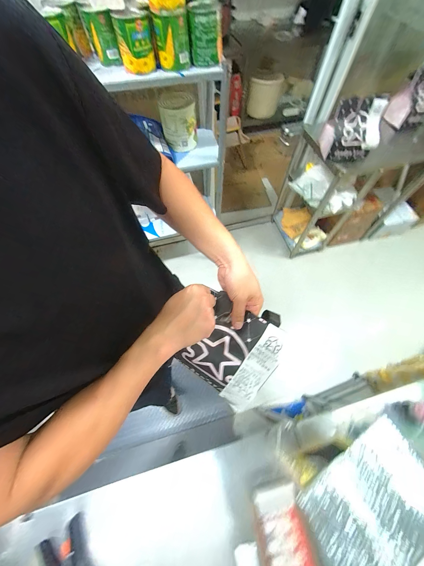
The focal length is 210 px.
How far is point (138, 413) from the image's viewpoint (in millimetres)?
1254

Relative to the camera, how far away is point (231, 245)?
39.4 centimetres

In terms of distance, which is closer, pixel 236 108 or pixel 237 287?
pixel 237 287

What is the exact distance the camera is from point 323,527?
37.0 cm

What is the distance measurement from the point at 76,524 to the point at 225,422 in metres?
0.822

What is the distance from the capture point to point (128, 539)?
499mm

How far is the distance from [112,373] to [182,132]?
972 millimetres

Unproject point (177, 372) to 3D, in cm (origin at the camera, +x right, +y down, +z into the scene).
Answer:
(-22.0, 57.0, 133.2)

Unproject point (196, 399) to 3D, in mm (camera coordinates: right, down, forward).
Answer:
(-93, 718, 1286)

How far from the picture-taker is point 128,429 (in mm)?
1181

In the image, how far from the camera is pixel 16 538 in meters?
0.490

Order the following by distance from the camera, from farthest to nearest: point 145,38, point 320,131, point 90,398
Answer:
point 320,131, point 145,38, point 90,398

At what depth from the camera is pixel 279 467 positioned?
1.714ft

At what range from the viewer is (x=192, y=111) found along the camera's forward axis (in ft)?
2.777

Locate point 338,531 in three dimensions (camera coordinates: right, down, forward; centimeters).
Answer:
(22.3, 44.0, 37.0)

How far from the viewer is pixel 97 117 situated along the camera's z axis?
21.2 centimetres

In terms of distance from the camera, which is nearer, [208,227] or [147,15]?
[208,227]

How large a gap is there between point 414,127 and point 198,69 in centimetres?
118.7

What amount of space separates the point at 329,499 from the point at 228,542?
277 millimetres

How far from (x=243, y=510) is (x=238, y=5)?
2582mm

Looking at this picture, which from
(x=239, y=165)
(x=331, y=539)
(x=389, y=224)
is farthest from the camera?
(x=239, y=165)

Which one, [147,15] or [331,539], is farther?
[147,15]

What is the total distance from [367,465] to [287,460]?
181mm
